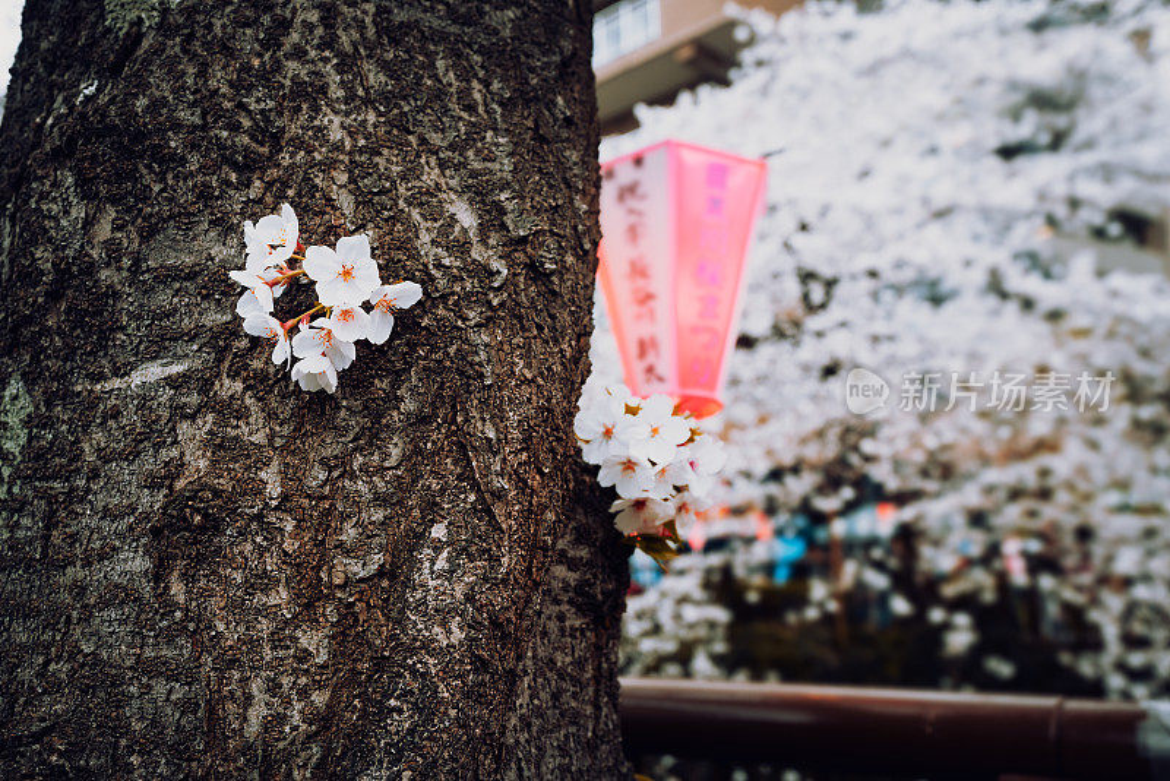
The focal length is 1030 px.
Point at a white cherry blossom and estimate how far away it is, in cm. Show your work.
Pixel: (342, 271)
Endpoints: (310, 278), (376, 263)
Size in pixels = √((376 - 310)² + (278 - 263)²) = 68 px
Real size ≈ 3.1 cm
Depth = focal length · real size / size in pixels = 1030 · 3.1 / 68 = 47.0 cm
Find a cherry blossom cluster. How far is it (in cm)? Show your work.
Pixel: (331, 306)
Endpoints: (244, 240), (382, 342)
Size in pixels = √((382 - 244)² + (342 - 240)²) = 172 px
Real size ≈ 8.0 cm
Depth = focal length · real size / size in pixels = 1030 · 8.0 / 172 = 47.9 cm
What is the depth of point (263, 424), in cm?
48.4
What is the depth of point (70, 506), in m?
0.485
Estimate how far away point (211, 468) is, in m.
0.479
